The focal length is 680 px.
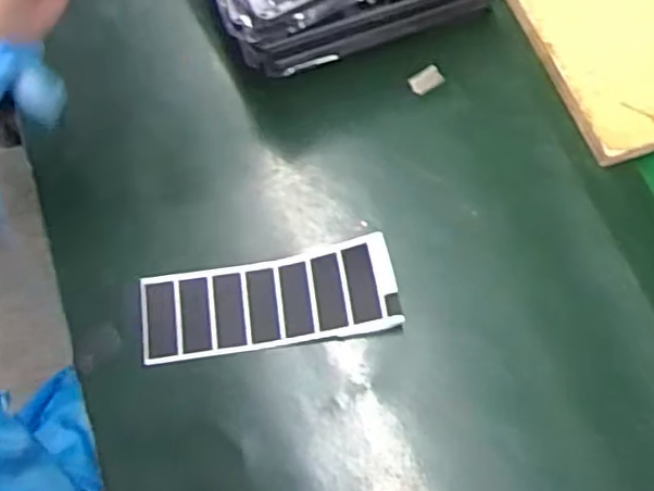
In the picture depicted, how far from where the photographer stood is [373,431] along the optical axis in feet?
1.333

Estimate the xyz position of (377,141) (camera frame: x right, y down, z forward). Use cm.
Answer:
(3.5, -7.3, 47.8)

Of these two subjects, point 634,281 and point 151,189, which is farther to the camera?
point 151,189

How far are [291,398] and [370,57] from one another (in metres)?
0.250

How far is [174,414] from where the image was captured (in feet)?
1.341

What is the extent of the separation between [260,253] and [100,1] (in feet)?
0.809

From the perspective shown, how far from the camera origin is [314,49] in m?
0.468

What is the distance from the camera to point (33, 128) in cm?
48.7

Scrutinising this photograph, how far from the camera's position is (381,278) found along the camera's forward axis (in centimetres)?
42.1

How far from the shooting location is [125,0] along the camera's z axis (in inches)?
20.71

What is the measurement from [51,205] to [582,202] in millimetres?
360

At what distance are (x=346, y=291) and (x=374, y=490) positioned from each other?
11.8 centimetres

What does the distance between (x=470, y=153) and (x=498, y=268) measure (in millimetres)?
87

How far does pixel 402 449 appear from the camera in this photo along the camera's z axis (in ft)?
1.329

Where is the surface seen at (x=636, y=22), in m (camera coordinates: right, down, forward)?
(0.222, -0.160, 0.489)

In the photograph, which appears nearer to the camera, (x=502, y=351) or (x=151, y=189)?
(x=502, y=351)

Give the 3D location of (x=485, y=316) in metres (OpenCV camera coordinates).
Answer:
(0.098, 0.044, 0.423)

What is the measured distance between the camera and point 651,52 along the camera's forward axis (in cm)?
47.8

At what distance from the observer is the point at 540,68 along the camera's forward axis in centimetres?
48.5

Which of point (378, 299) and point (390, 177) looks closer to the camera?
point (378, 299)

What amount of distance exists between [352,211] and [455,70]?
0.131 metres
